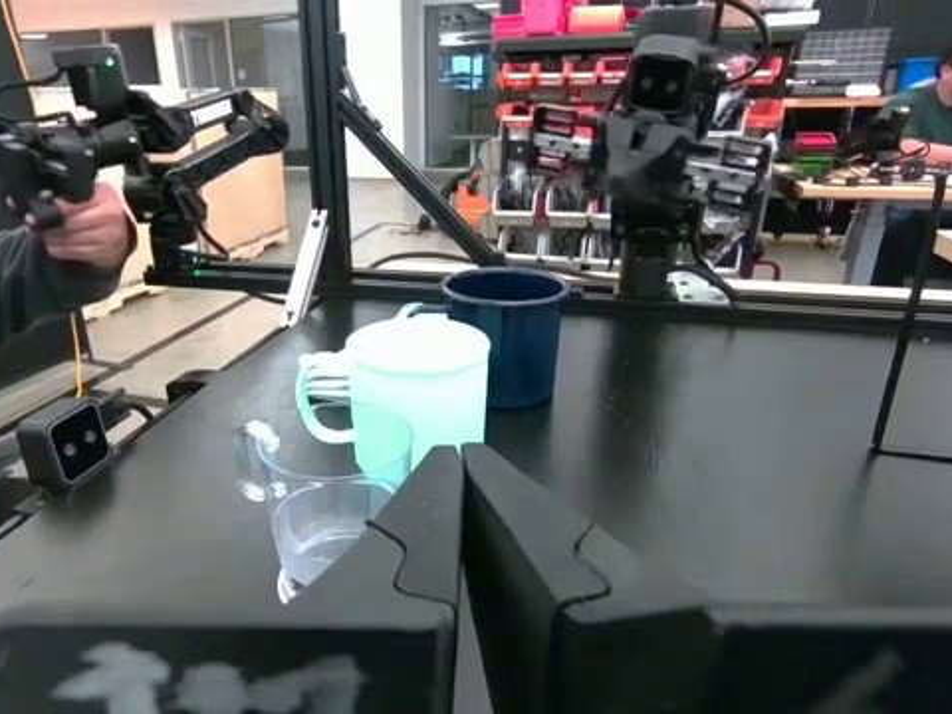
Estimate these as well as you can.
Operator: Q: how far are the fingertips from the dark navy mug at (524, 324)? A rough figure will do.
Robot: 15 in
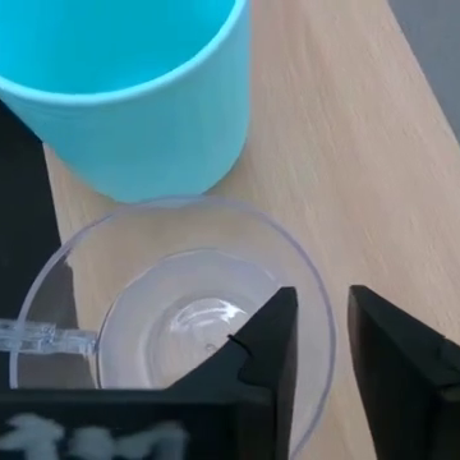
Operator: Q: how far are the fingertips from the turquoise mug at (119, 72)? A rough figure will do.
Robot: 6 in
